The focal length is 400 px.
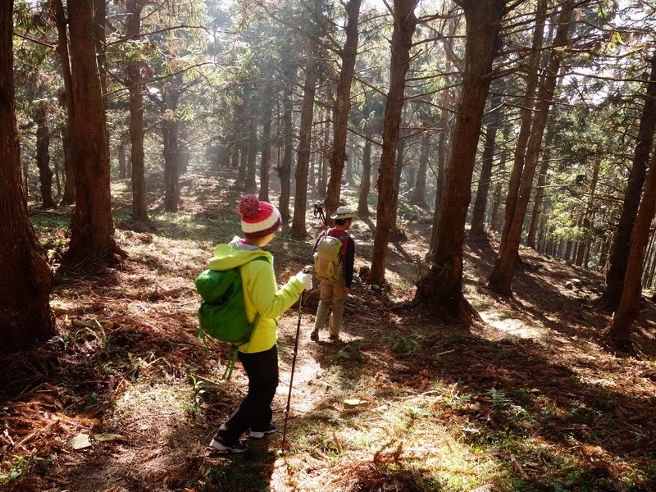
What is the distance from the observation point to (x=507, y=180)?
76.6 feet

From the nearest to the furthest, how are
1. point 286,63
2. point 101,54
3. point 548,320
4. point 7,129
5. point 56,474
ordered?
1. point 56,474
2. point 7,129
3. point 101,54
4. point 548,320
5. point 286,63

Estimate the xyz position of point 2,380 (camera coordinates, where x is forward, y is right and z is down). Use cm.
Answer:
(374, -303, 125)

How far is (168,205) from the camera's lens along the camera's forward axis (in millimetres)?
23438

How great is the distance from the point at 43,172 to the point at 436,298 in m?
17.1

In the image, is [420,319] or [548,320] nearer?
[420,319]

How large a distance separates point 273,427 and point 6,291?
2927 millimetres

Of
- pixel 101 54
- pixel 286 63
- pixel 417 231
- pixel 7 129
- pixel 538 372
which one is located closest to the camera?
pixel 7 129

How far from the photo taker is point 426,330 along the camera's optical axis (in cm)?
762

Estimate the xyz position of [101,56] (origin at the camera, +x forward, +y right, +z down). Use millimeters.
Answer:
(9914, -5605, -4692)

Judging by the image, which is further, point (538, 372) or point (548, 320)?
point (548, 320)

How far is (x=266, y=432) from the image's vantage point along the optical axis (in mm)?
3750

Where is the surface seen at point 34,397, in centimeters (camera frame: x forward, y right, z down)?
(362, -265, 136)

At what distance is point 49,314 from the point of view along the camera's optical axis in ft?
14.3

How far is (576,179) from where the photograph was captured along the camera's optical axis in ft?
52.6

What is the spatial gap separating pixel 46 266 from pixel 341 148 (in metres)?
9.93

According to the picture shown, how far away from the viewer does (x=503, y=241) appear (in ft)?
48.1

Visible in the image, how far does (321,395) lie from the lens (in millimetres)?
4766

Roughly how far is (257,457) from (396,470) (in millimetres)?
1164

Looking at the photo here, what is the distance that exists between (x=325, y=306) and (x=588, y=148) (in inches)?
601

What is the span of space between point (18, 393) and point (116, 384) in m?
0.80

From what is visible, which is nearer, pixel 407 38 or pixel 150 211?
pixel 407 38

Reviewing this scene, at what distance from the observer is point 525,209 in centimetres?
1327
